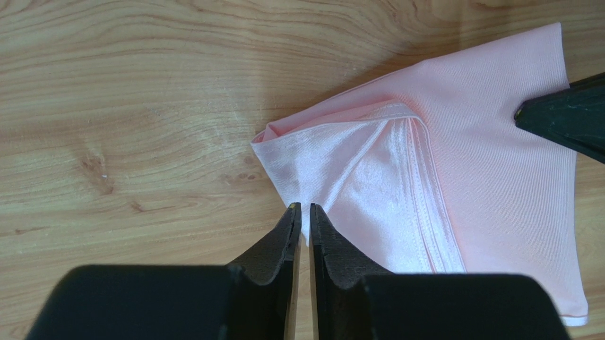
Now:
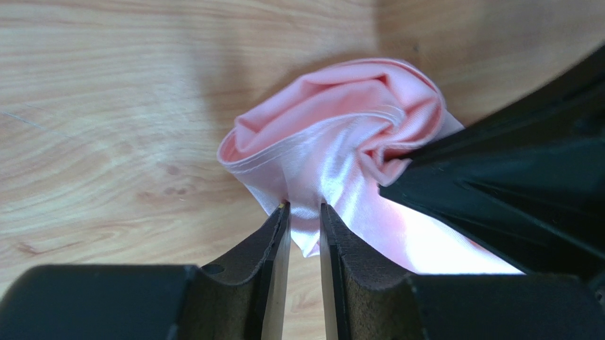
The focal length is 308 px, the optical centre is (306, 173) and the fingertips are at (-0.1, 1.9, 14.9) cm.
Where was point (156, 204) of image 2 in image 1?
[231, 184]
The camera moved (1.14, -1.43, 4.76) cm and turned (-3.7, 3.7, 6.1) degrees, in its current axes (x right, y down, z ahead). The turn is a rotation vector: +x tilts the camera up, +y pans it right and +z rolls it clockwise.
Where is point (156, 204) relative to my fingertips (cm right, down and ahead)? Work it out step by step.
In image 1: (231, 184)
Lens distortion: small
Without the rotation = (231, 184) rotated by (3.7, -3.7, -6.1) degrees = (210, 173)
Shift in x = 210 - 156 = 54 px
Pixels from centre = 210 - 306 = -96 px
Depth = (focal length * move right - pixels from centre * move ahead) / shift = (308 * 1.14 - (-96) * 4.76) / 54 = (351.12 - (-456.96)) / 54 = 808.08 / 54 = 15.0 cm
Right of the camera = (x - centre x) * depth / focal length = (156 - 306) * 15.0 / 308 = -7.3 cm
Down from the camera = (y - centre y) * depth / focal length = (204 - 173) * 15.0 / 308 = 1.5 cm
From the fingertips = (right, down, depth) - fingertips = (-7.3, 1.5, 15.0) - (-0.1, 1.9, 14.9) = (-7.2, -0.4, 0.1) cm
Between the fingers? no
